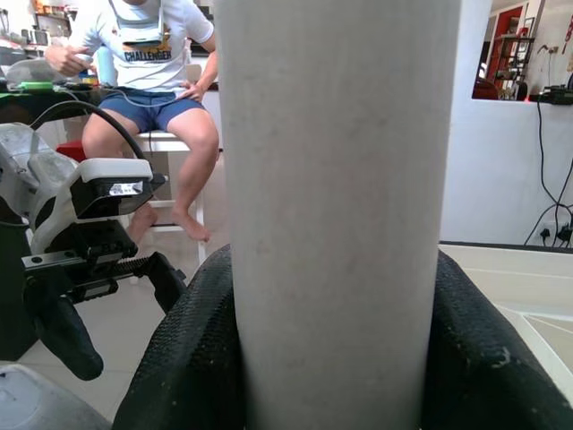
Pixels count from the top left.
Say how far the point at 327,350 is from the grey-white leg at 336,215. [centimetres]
About 2cm
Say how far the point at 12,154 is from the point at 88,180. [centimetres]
About 10cm
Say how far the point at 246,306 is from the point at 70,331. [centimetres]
About 21cm
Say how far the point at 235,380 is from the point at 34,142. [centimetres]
About 32cm
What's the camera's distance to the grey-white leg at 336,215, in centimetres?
About 5cm
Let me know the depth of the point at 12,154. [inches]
About 11in
